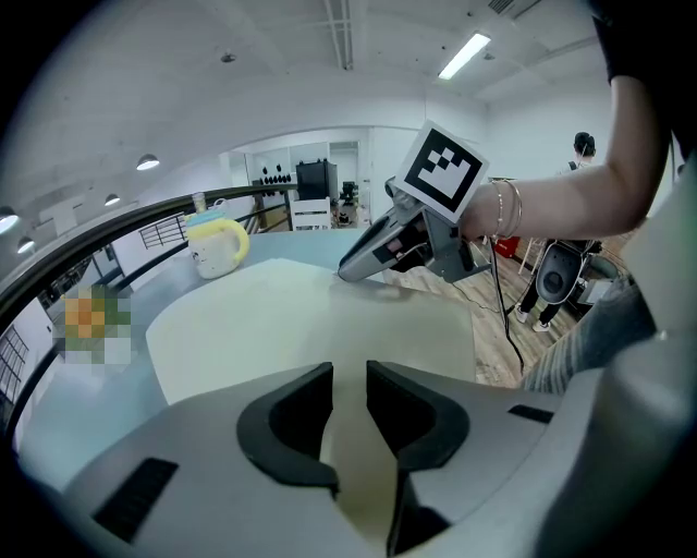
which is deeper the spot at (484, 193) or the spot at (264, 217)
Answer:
the spot at (264, 217)
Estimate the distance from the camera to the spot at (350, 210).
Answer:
425.0 centimeters
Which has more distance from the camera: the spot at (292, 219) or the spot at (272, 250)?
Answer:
the spot at (292, 219)
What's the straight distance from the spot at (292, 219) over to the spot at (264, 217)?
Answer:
274.8 centimeters
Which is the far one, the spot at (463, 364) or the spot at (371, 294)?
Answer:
the spot at (371, 294)
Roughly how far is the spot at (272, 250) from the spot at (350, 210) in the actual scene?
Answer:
415.8 centimeters
